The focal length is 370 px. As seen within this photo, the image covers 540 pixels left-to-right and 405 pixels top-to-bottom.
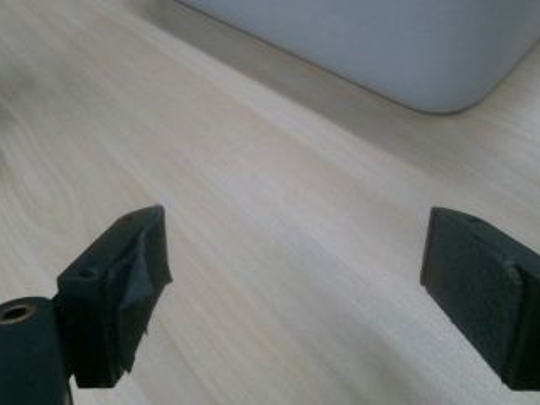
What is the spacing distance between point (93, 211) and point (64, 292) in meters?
0.160

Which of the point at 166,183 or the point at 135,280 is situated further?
the point at 166,183

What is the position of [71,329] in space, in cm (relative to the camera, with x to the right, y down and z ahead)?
(-3.6, 2.3, 6.5)

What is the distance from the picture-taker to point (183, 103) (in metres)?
0.242

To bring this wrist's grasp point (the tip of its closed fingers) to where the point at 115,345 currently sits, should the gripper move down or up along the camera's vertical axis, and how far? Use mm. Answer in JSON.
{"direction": "down", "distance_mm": 20}

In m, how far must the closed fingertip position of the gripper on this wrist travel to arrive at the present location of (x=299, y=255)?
0.063

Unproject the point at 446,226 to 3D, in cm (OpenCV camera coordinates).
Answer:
(4.4, 0.6, 9.2)

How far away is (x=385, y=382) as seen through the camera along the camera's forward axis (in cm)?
14.0

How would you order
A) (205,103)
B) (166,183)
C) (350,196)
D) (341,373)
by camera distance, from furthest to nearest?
(205,103) → (166,183) → (350,196) → (341,373)

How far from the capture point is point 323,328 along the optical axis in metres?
0.154

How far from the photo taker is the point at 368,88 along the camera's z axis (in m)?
0.213

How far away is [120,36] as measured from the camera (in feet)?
0.985

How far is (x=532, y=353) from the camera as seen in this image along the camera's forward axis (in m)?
0.069

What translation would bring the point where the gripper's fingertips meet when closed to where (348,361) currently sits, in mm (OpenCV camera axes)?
(25, 57, 33)

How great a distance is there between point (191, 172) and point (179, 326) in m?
0.086

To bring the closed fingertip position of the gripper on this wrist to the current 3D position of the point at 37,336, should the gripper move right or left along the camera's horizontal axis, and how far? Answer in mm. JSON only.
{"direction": "left", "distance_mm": 43}

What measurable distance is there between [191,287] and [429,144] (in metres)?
0.140

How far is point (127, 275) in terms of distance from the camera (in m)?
0.073

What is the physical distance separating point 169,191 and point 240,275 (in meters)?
0.068

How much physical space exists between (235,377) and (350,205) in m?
0.094

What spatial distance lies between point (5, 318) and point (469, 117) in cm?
21.2

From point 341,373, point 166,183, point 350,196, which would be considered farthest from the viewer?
point 166,183

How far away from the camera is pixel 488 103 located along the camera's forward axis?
198mm

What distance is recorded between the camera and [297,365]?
0.487ft

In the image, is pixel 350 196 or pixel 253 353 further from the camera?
pixel 350 196

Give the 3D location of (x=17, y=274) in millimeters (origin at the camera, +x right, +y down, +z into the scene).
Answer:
(-138, 39, 196)
